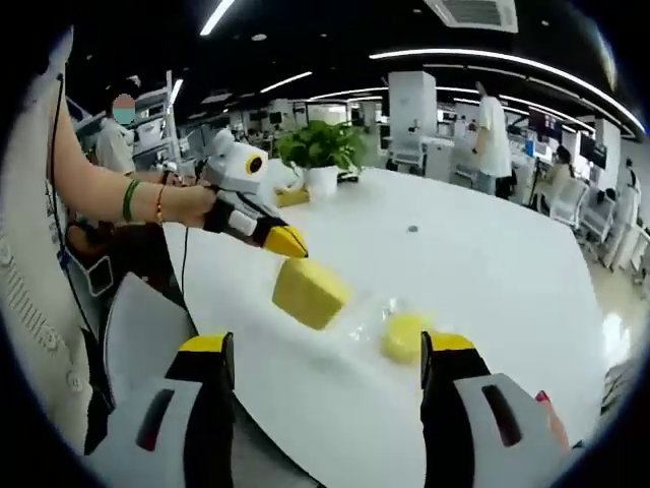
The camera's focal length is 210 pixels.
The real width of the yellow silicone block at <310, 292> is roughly 81mm.
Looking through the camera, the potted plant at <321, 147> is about 776mm away.
